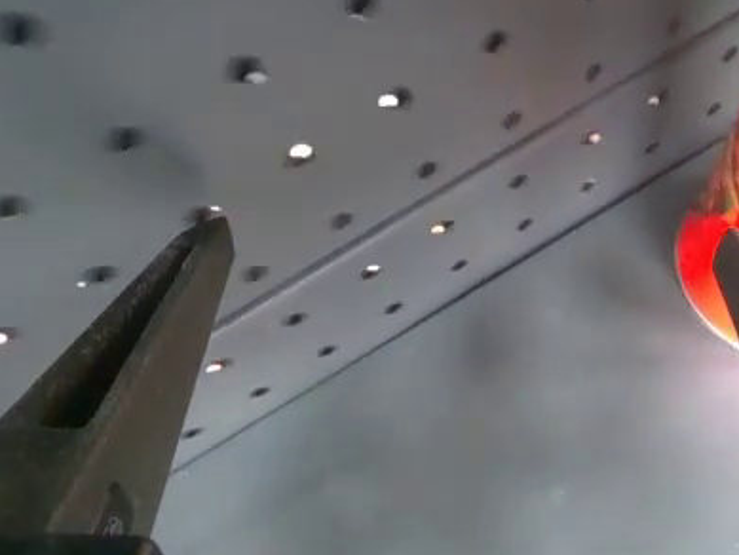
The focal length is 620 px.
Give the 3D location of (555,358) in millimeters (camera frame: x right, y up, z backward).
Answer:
(58, -25, -187)

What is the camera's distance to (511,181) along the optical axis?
0.596ft

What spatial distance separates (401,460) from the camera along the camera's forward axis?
0.185 metres

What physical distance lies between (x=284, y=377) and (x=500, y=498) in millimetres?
76

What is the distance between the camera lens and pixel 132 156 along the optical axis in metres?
0.126

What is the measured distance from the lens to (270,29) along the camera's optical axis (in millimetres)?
118

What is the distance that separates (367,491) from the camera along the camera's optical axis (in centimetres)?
18.4

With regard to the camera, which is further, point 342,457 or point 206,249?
point 342,457

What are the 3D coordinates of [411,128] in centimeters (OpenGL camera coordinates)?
(1.0, 3.6, -14.9)

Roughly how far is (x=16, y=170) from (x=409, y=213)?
0.093 m

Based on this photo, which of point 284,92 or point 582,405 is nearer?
point 284,92

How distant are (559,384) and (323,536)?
83 millimetres

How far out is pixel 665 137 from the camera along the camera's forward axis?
0.195 m

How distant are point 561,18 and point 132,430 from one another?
0.125m

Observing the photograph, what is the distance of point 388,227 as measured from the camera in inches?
6.79

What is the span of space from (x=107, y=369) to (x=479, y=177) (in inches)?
4.43

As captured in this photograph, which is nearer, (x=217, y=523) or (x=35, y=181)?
(x=35, y=181)

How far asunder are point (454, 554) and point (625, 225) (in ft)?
0.389

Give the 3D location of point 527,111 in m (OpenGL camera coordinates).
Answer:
(0.042, 0.044, -0.161)

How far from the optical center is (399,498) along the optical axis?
0.180 m

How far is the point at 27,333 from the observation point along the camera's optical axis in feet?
0.492
